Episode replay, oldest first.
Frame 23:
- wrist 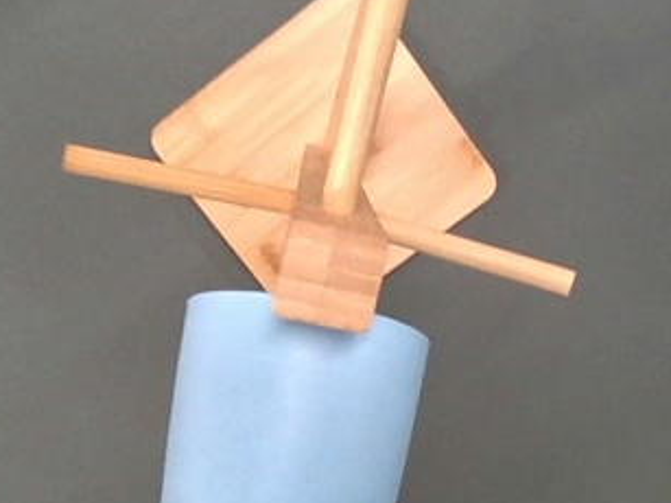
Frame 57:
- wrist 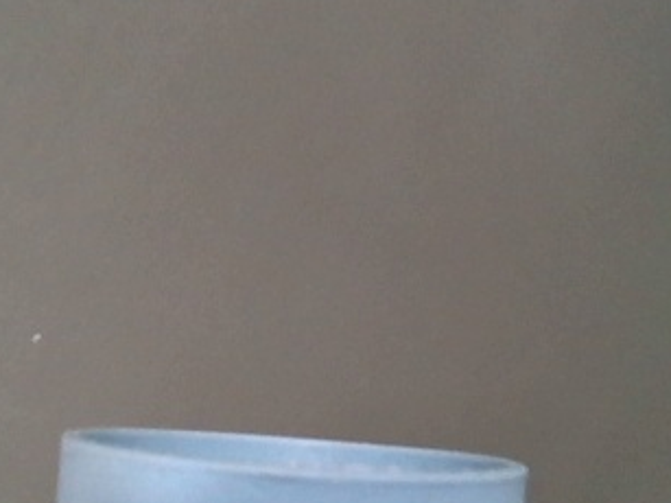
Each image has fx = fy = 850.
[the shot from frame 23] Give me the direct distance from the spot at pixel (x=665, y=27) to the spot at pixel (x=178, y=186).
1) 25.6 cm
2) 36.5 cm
2
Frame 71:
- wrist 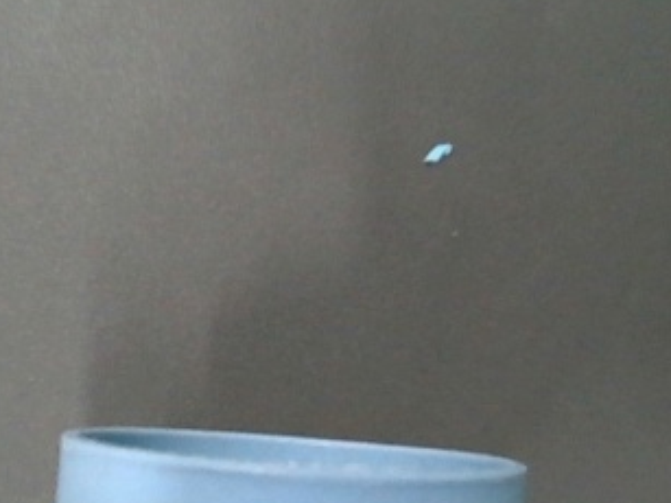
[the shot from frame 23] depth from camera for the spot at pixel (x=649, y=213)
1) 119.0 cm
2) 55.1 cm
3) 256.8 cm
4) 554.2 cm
2
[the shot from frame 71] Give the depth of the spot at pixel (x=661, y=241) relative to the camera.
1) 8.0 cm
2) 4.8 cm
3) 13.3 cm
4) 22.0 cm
4
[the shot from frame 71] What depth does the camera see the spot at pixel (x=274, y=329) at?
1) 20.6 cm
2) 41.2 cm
1
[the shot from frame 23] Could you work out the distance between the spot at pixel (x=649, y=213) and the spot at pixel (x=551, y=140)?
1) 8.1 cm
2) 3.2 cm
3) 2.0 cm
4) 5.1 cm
1
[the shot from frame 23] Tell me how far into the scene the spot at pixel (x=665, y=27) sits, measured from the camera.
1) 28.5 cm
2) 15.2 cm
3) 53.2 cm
3
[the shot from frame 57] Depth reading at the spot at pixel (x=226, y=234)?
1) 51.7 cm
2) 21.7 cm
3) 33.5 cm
1
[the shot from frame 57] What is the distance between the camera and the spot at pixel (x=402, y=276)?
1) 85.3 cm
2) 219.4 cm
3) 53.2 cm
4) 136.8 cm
3
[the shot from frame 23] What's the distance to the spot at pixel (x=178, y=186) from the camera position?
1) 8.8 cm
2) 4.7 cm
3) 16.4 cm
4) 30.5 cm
4
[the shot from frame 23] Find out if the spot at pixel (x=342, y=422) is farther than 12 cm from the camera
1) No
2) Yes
2
